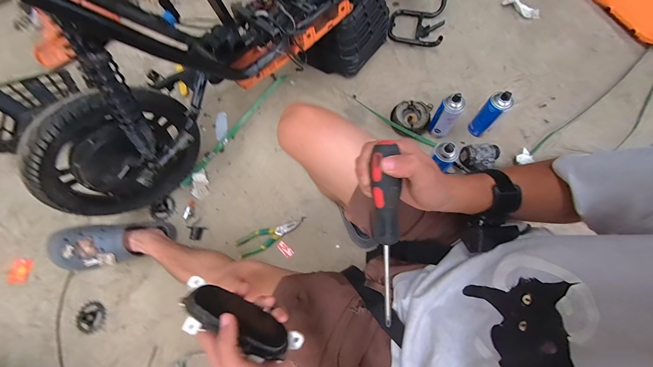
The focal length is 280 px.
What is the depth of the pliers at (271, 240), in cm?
82.9
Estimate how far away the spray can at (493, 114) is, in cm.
85.5
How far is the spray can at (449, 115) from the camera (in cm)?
85.9
